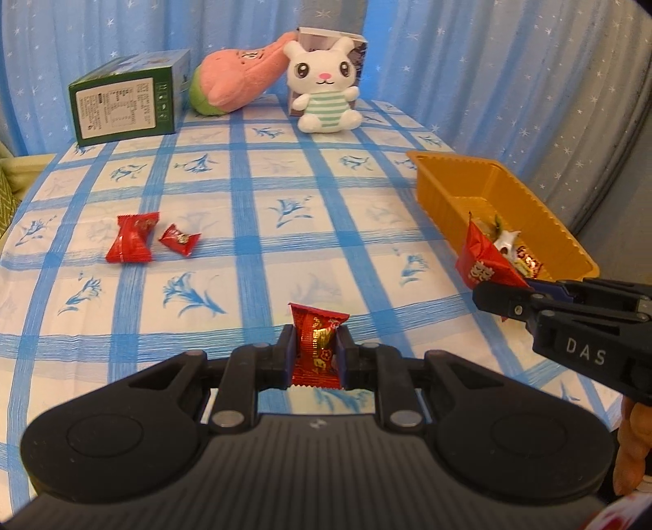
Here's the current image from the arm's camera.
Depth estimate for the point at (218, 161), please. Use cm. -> Depth: 40.8 cm.
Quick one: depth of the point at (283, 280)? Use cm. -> That's 28.8 cm.
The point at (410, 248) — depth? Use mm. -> 347 mm, roughly.
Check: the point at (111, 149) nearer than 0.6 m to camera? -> Yes.
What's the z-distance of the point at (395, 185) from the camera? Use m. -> 0.437 m from the camera.
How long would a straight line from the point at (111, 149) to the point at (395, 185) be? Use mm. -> I get 473 mm.
